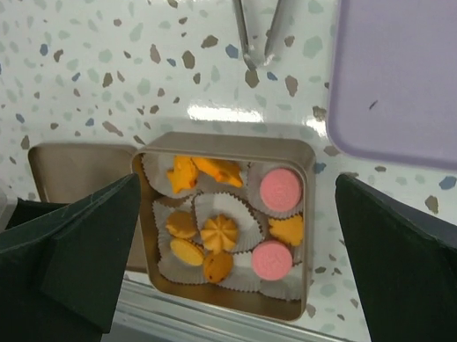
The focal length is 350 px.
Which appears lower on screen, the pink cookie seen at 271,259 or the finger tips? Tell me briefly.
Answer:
The pink cookie seen at 271,259 is lower in the photo.
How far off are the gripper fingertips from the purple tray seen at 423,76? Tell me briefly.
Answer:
Around 0.229 m, I'd say.
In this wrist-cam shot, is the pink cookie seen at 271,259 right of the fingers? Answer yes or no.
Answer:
yes
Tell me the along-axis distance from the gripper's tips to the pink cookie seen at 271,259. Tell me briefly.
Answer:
About 0.059 m along the axis.
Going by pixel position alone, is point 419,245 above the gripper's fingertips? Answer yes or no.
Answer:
No.
